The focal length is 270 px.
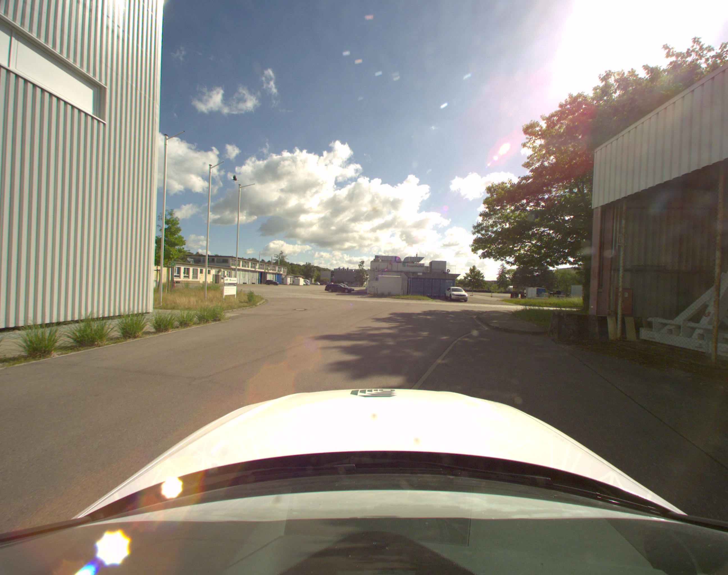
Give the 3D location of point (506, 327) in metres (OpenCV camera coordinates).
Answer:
(4.71, 1.39, 9.33)

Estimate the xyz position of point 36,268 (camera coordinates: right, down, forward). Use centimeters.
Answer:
(-777, -40, 635)

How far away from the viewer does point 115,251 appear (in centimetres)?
818

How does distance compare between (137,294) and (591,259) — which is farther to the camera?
(137,294)

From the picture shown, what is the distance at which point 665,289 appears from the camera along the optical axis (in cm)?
801

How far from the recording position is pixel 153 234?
941 centimetres

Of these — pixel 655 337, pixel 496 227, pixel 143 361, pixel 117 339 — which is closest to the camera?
pixel 143 361

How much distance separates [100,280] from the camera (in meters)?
7.82

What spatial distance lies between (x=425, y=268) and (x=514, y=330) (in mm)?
34289

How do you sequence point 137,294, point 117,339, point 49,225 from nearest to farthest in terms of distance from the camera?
point 117,339 < point 49,225 < point 137,294

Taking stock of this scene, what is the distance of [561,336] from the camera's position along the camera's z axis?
7.89 m

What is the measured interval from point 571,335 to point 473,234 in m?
12.2

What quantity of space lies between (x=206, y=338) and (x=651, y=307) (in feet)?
40.7

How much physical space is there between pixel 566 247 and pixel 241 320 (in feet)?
53.6

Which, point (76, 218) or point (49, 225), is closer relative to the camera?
point (49, 225)

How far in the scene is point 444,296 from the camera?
36.6m

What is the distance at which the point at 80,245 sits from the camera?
7.24 metres

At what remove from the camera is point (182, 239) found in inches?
784

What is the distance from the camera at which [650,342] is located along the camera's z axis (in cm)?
738

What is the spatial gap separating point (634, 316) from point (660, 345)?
0.98 m

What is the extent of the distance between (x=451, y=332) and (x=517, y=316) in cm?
536

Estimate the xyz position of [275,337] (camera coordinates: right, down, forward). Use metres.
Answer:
(-2.41, 1.31, 7.02)

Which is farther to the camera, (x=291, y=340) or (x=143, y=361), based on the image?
(x=291, y=340)
